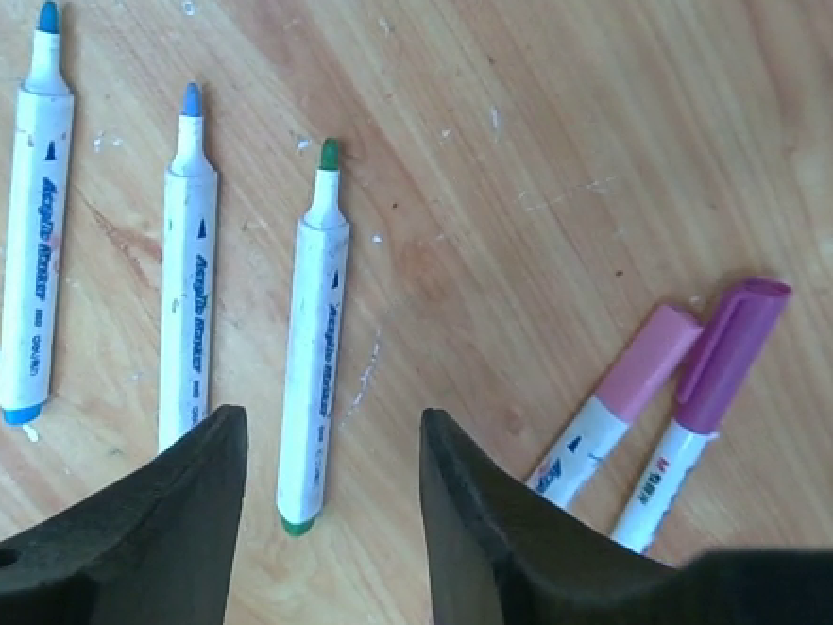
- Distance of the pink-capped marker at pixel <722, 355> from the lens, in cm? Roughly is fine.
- 18 centimetres
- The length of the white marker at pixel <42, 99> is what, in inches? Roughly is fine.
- 4 inches
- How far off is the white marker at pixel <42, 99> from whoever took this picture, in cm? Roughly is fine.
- 17 centimetres
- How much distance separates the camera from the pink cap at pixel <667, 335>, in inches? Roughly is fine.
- 7 inches
